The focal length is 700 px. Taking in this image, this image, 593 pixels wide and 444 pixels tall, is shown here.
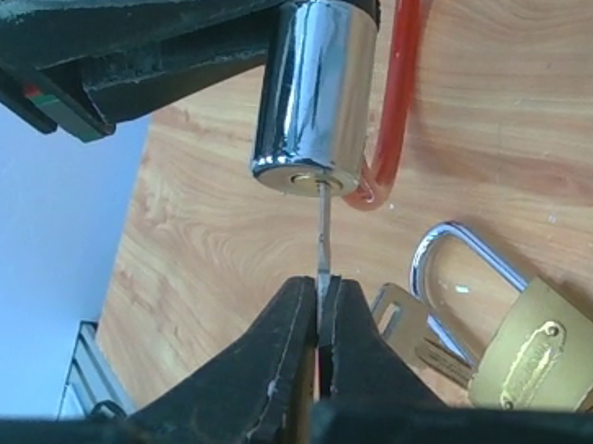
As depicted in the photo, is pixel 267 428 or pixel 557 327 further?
pixel 557 327

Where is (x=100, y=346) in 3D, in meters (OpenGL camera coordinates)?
(-0.204, -0.131, -0.750)

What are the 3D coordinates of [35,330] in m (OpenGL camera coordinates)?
(-0.287, -0.120, -0.794)

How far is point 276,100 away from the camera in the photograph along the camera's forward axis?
0.511ft

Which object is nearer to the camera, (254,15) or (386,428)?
(386,428)

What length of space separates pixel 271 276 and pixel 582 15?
25.3 cm

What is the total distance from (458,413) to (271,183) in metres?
0.129

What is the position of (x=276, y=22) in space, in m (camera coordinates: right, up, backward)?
(-0.004, 0.046, -0.162)

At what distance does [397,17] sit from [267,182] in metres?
0.212

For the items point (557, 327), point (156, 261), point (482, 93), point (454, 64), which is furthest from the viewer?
point (156, 261)

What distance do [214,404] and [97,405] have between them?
0.674 m

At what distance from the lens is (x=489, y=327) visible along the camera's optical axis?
28.3 centimetres

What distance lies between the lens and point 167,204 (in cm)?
64.9

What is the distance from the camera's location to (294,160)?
0.151 metres

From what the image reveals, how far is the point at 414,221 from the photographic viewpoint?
0.337 m

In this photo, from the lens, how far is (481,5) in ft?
1.062

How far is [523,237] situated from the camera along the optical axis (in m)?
0.275

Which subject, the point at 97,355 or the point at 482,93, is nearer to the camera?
the point at 482,93

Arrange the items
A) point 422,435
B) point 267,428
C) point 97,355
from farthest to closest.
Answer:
point 97,355 → point 267,428 → point 422,435

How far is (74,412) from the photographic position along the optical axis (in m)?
0.784

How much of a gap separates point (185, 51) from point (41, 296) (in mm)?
670

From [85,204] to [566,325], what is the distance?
64.1cm

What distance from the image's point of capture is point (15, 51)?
0.159 meters
